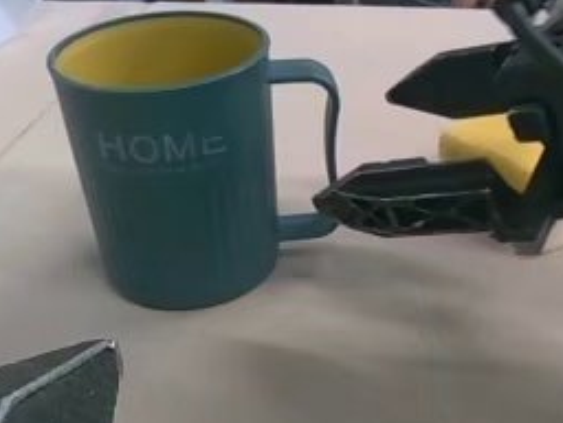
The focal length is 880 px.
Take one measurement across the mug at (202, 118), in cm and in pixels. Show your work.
Real size: about 11.1 cm
Endpoints: (173, 12), (251, 290)
Size in the image = sqrt((251 - 173)^2 + (290 - 12)^2) = 289 px
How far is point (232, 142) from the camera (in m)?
0.303
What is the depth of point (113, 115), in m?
0.292
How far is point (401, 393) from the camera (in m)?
0.300
